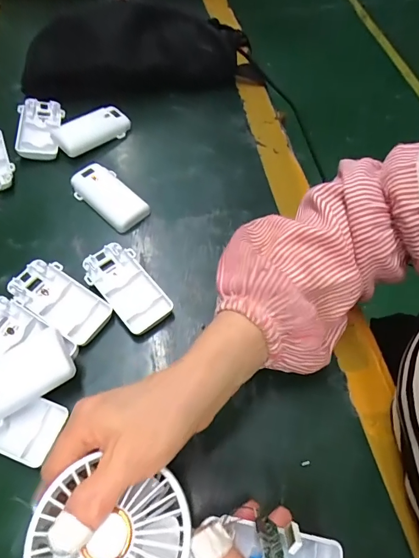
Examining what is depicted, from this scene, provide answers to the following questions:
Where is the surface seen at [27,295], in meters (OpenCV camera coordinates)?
(-0.169, 0.015, 0.349)

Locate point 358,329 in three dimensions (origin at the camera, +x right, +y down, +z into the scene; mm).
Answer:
(143, 48, 364)

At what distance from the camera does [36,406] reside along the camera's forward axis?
301 mm

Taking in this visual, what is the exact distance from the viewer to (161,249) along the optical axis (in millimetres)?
390

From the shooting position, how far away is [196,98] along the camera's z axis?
0.519 meters

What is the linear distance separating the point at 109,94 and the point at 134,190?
173 mm

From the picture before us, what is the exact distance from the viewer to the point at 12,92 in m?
0.503

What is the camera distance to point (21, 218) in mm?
404

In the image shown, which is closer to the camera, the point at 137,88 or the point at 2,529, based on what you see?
the point at 2,529

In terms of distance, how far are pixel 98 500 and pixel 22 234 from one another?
0.289 meters

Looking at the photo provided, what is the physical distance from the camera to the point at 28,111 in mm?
476

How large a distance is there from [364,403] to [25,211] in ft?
1.271

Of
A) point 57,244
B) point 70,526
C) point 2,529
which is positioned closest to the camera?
point 70,526

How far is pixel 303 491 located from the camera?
0.954ft

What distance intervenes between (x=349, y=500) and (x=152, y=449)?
0.567 ft

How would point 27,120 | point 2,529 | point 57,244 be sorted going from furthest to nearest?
point 27,120, point 57,244, point 2,529

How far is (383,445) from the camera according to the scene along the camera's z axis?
1.001ft

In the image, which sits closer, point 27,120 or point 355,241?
point 355,241

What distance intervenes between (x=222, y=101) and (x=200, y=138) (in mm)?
84

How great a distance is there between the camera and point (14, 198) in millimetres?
419

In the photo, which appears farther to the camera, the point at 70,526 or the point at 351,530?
the point at 351,530

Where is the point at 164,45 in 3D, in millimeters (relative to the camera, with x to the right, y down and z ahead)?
(-61, -313, 507)

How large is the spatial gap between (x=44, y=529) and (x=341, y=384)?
24.4cm
